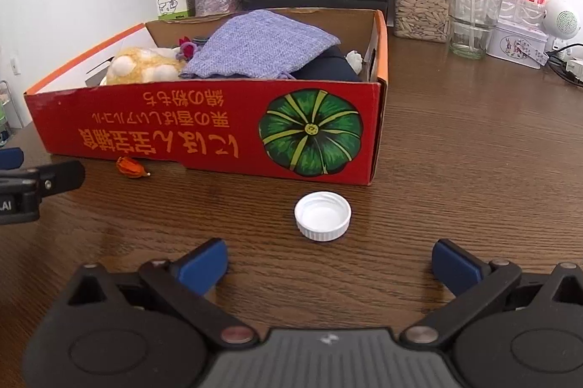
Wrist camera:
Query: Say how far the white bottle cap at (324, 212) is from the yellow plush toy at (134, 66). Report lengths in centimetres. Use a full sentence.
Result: The distance of the white bottle cap at (324, 212) from the yellow plush toy at (134, 66) is about 22.6 centimetres.
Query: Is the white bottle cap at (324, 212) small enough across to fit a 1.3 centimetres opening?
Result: no
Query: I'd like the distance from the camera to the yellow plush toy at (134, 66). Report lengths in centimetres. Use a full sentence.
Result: In camera coordinates, the yellow plush toy at (134, 66) has a depth of 24.0 centimetres.
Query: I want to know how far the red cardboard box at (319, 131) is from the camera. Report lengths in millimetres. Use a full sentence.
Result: The camera is separated from the red cardboard box at (319, 131) by 178 millimetres.
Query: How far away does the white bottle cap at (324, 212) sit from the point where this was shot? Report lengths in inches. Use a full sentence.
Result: Looking through the camera, the white bottle cap at (324, 212) is about 6.8 inches away.
